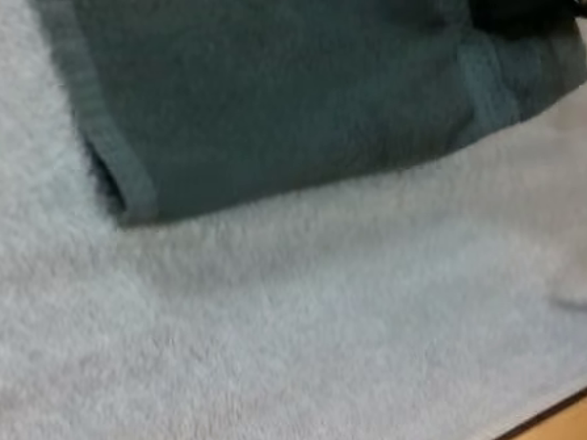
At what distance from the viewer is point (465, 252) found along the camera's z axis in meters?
0.430

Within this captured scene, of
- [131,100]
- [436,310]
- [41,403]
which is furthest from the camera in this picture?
[436,310]

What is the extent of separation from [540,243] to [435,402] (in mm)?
131

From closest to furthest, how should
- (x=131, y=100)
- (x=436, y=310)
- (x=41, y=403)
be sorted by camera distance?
(x=41, y=403)
(x=131, y=100)
(x=436, y=310)

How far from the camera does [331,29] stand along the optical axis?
410 mm

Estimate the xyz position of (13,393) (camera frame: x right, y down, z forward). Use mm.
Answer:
(-99, 61, 290)

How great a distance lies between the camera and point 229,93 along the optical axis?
1.229ft

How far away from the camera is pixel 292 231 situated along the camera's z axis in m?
0.374

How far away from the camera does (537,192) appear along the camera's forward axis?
0.475m

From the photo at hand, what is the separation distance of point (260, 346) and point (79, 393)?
0.262 feet

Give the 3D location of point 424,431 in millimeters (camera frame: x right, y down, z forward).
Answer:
(63, 102, 382)

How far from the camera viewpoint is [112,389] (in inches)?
12.15

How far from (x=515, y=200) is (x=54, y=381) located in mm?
281

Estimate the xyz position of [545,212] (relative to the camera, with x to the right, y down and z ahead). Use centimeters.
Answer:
(15.2, -0.5, 47.4)

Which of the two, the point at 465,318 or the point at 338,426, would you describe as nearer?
the point at 338,426

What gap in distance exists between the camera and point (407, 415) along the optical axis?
1.243ft

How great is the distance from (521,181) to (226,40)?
0.198 meters

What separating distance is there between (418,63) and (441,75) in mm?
15

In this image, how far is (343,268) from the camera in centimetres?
38.3

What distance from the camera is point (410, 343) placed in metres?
0.392

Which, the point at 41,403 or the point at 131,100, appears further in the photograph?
the point at 131,100

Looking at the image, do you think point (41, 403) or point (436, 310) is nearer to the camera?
point (41, 403)
